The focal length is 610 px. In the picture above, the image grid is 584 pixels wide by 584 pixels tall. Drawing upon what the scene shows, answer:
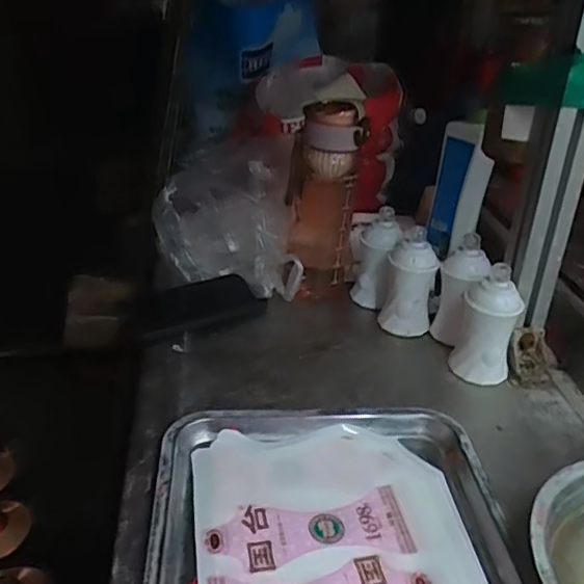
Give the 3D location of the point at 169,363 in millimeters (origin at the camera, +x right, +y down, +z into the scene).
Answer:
(-126, 73, 631)

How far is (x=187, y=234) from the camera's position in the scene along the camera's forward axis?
743mm

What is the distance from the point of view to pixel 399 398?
0.605m

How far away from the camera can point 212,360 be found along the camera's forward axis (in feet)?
2.078

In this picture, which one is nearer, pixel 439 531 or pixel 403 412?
pixel 439 531

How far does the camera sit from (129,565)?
0.416m

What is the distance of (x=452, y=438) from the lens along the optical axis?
20.63 inches

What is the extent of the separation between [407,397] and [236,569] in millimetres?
253

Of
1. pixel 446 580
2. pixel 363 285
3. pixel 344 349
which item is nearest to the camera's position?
pixel 446 580

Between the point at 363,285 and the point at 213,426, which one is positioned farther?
the point at 363,285

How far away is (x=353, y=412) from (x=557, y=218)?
26.9cm

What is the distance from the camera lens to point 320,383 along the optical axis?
2.026ft

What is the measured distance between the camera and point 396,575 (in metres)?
0.424

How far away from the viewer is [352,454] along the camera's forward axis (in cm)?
52.0

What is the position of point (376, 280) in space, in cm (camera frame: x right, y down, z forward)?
(10.1, -1.4, 73.1)

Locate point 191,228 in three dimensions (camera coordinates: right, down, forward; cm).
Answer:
(-12.2, -7.8, 74.2)

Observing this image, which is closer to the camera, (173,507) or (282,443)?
(173,507)

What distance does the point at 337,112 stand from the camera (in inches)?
26.45

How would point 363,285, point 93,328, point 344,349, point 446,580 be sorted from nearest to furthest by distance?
point 446,580 < point 344,349 < point 363,285 < point 93,328

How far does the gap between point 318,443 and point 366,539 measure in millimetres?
99

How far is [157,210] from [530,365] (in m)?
0.470

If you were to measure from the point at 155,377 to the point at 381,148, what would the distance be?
0.589m

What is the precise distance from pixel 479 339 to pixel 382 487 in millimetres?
195
